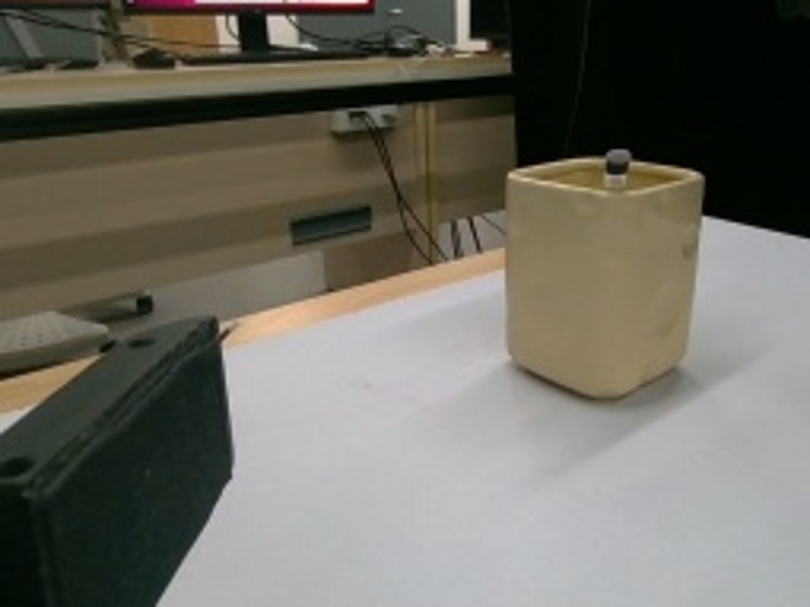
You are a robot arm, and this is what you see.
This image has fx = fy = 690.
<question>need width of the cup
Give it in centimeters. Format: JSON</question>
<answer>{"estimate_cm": 9.8}</answer>
